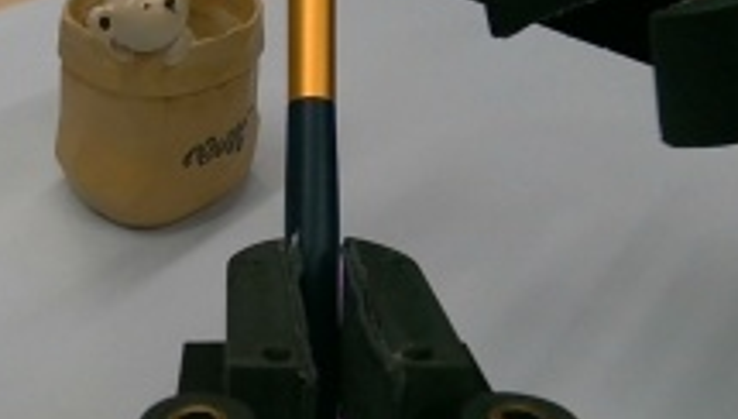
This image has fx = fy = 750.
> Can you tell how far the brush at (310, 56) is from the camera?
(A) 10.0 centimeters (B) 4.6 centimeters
(A) 10.0 centimeters
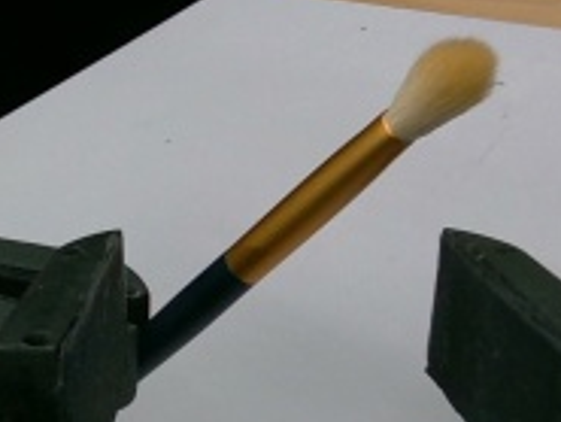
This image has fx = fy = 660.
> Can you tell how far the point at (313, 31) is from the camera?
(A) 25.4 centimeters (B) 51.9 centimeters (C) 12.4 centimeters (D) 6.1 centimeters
(B) 51.9 centimeters
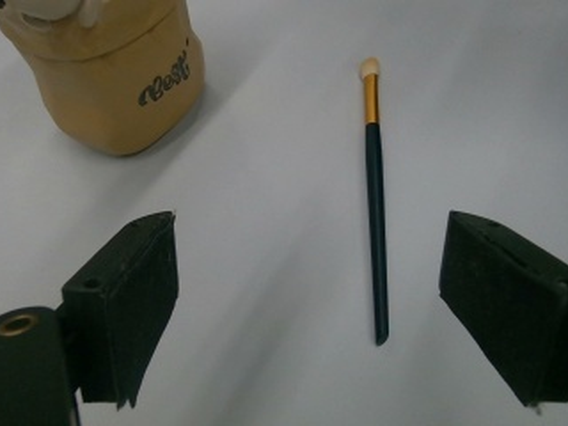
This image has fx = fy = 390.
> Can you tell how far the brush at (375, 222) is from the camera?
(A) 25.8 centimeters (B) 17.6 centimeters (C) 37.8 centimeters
(B) 17.6 centimeters
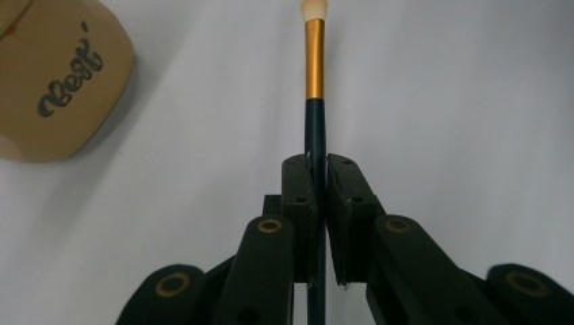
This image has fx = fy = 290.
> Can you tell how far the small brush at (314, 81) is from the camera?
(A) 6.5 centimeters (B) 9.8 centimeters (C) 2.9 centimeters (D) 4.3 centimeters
(B) 9.8 centimeters
